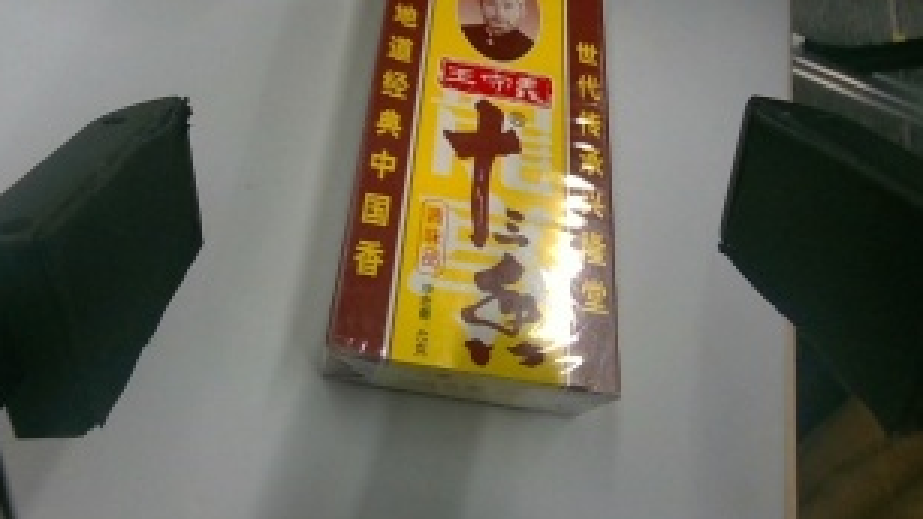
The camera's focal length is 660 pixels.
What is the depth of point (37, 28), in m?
0.171
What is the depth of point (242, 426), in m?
0.133
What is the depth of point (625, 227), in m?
0.174
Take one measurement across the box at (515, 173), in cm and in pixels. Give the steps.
Actual size ≈ 5.7 cm
Edges: (361, 148), (608, 189)
Size in pixels = √((608 - 361)² + (189 - 148)²) = 250 px
